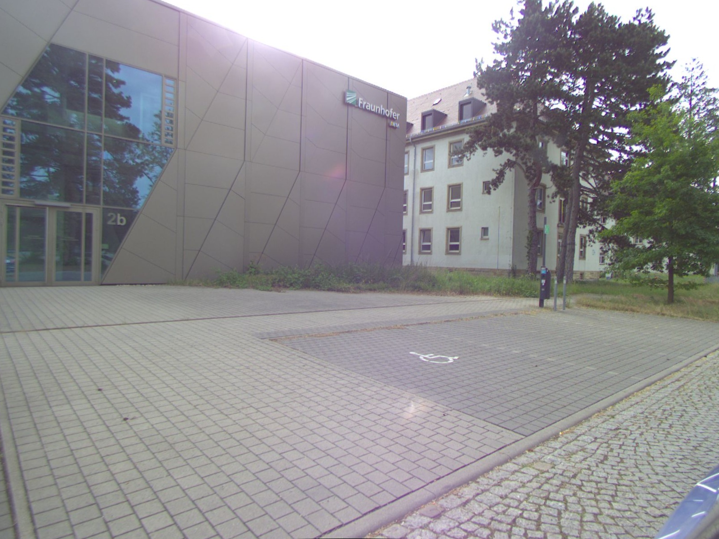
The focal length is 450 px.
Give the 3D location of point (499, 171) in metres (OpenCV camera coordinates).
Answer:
(9.90, -6.67, 31.77)

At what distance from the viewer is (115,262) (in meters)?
15.1

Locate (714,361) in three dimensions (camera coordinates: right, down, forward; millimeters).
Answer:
(6133, 1527, 7820)

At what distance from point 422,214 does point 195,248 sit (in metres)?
25.2

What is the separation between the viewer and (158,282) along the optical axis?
52.8ft

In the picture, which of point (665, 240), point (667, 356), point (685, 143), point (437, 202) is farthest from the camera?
point (437, 202)

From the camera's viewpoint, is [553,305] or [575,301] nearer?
[553,305]

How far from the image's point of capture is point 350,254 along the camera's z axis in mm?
22235

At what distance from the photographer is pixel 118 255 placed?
15.2 m

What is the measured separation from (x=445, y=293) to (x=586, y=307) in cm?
509

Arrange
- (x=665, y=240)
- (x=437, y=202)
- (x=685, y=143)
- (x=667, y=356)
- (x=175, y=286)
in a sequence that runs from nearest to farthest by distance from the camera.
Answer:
1. (x=667, y=356)
2. (x=175, y=286)
3. (x=665, y=240)
4. (x=685, y=143)
5. (x=437, y=202)

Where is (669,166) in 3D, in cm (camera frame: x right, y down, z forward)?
(1061, -341, 1543)

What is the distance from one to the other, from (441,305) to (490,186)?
19.3m

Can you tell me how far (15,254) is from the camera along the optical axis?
43.7 ft

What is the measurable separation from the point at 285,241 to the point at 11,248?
9651mm

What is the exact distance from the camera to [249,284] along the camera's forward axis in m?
16.6

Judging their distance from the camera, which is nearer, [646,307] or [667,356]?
[667,356]

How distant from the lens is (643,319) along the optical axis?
13.2 m

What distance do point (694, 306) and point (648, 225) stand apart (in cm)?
467

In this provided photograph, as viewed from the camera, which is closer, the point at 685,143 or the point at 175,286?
the point at 175,286

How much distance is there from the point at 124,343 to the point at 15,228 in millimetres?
9705

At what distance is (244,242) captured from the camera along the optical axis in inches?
721

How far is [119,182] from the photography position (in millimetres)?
35424
